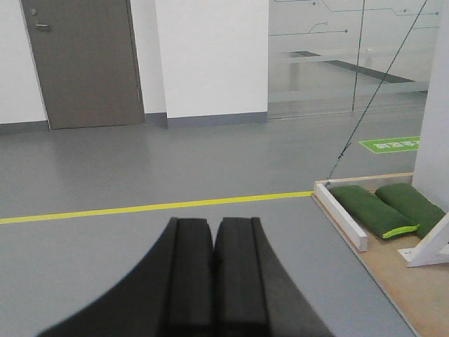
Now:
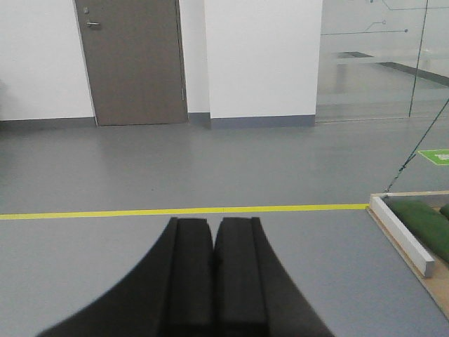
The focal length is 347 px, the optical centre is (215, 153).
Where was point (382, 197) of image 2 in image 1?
[325, 184]
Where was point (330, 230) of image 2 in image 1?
[279, 216]
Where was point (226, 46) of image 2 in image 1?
[179, 47]
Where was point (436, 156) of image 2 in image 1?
[375, 145]
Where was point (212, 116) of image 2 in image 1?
[168, 116]
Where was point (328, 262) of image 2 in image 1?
[276, 245]
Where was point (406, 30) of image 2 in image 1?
[346, 30]
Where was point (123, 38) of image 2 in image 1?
[74, 39]
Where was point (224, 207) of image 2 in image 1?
[184, 202]
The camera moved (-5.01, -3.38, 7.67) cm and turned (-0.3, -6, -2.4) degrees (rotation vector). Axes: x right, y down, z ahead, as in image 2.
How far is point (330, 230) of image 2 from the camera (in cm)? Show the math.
Same point in image 1: (279, 216)
Lens distortion: small
Corrected for the turn = (279, 216) rotated by (0.3, 6, 2.4) degrees = (315, 219)
Shift in x = 315 - 330 = -15 px
Pixels from centre = 315 - 215 = 100 px
Depth = (focal length * move right - pixels from centre * move ahead) / shift = (347 * (-5.01) - 100 * 7.67) / (-15) = (-1738.47 - 767) / (-15) = -2505.47 / (-15) = 167.0 cm
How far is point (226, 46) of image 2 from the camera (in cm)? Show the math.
Same point in image 1: (179, 47)
Lens distortion: small
Corrected for the turn = (179, 47) rotated by (0.3, 6, 2.4) degrees = (220, 45)
Shift in x = 220 - 226 = -6 px, too small to triangulate
Depth by eye: about 289.1 cm
